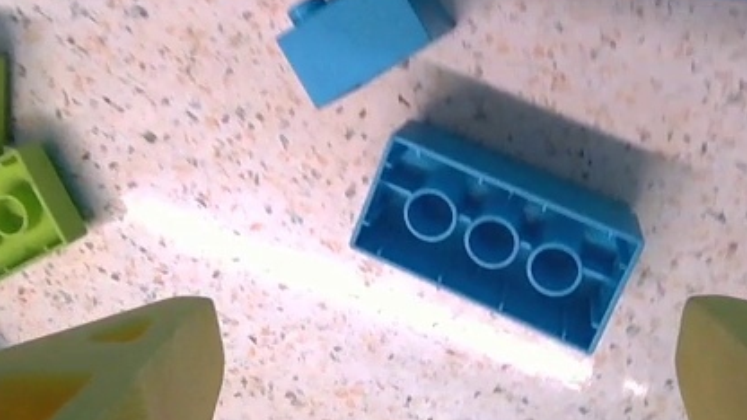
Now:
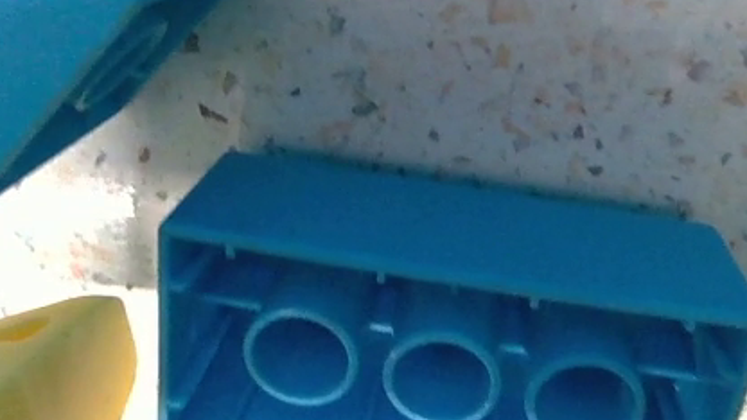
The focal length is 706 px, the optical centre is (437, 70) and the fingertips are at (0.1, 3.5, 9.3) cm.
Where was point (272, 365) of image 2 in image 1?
[414, 218]
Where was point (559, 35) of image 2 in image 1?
[582, 102]
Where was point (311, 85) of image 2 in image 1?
[457, 98]
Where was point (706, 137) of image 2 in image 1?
[644, 172]
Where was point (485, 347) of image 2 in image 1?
[515, 229]
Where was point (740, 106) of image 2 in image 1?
[663, 159]
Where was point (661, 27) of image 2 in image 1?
[631, 111]
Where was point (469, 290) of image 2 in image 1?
[517, 196]
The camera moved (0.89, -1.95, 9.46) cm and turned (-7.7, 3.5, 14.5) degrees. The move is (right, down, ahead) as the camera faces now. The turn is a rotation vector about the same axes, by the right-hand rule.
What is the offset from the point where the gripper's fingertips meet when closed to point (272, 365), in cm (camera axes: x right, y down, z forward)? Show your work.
In image 1: (414, 218)
Lens distortion: small
With the camera's turn undone = (414, 218) rotated by (7.7, -3.5, -14.5) degrees = (397, 129)
Parallax in y = 129 - 365 = -236 px
Pixels from centre = 129 - 70 = 59 px
Depth = (focal length * move down - pixels from centre * move ahead) / parallax = (706 * (-1.95) - 59 * 9.46) / (-236) = (-1376.7 - 558.14) / (-236) = -1934.84 / (-236) = 8.2 cm
Right of the camera = (x - centre x) * depth / focal length = (272 - 437) * 8.2 / 706 = -1.9 cm
Down from the camera = (y - centre y) * depth / focal length = (365 - 70) * 8.2 / 706 = 3.4 cm
Offset = (right, down, depth) - fingertips = (-1.9, 3.4, 8.2) - (0.1, 3.5, 9.3) = (-2.0, -0.1, -1.1) cm
Between the fingers? maybe
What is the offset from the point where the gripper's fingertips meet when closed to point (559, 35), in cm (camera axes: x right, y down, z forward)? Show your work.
In image 1: (582, 102)
Lens distortion: small
With the camera's turn undone = (582, 102) rotated by (7.7, -3.5, -14.5) degrees = (530, -24)
Parallax in y = -24 - 35 = -59 px
Pixels from centre = -24 - 70 = -94 px
Depth = (focal length * move down - pixels from centre * move ahead) / parallax = (706 * (-1.95) - (-94) * 9.46) / (-59) = (-1376.7 - (-889.24)) / (-59) = -487.46 / (-59) = 8.3 cm
Right of the camera = (x - centre x) * depth / focal length = (559 - 437) * 8.3 / 706 = 1.4 cm
Down from the camera = (y - centre y) * depth / focal length = (35 - 70) * 8.3 / 706 = -0.4 cm
Offset = (right, down, depth) - fingertips = (1.4, -0.4, 8.3) - (0.1, 3.5, 9.3) = (1.3, -3.9, -1.0) cm
Between the fingers? no
